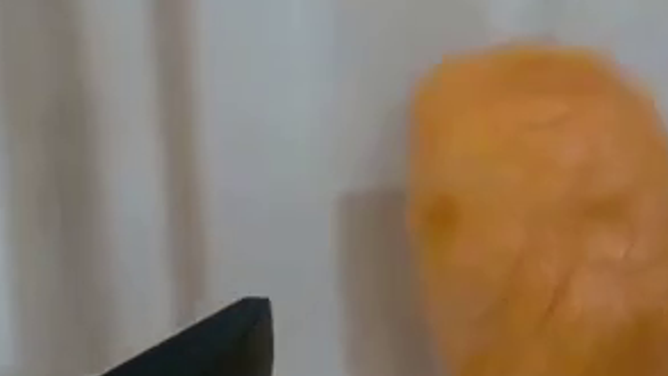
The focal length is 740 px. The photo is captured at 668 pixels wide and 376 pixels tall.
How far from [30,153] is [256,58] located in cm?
6.4

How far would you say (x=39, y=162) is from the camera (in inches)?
7.78

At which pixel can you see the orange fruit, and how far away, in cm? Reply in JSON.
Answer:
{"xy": [559, 267], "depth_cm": 12.4}

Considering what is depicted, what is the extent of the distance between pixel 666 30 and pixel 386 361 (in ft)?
0.34

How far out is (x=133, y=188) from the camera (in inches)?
7.54

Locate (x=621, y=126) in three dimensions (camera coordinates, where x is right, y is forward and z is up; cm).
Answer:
(5.3, 13.1, 1.1)

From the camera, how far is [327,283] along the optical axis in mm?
179

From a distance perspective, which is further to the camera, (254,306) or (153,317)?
(153,317)

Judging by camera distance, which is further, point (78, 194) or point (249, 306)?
point (78, 194)

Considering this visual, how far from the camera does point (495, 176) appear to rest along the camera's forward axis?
12.8 cm

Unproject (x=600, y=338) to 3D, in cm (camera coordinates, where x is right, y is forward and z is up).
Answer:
(4.6, 12.3, -2.6)

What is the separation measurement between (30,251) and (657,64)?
6.36 inches

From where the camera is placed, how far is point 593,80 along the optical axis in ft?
0.44

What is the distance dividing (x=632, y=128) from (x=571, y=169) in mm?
16

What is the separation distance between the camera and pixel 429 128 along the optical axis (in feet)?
0.45

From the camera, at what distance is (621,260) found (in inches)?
4.89

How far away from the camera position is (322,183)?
0.18 metres

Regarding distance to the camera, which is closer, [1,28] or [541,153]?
[541,153]
